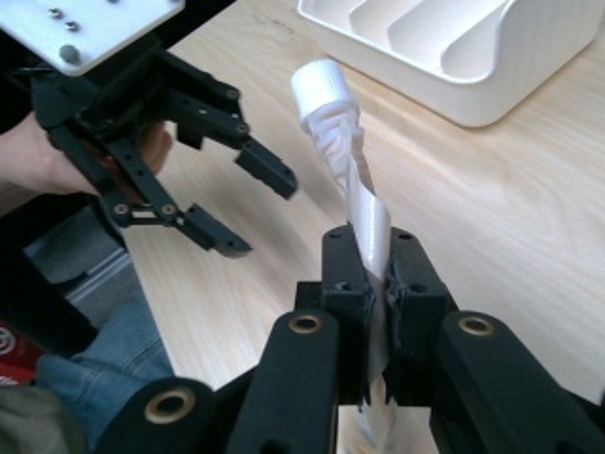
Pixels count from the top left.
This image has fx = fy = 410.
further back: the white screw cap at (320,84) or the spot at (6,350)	the spot at (6,350)
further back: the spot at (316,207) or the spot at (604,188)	the spot at (316,207)
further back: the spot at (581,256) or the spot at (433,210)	the spot at (433,210)
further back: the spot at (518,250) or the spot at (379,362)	the spot at (518,250)
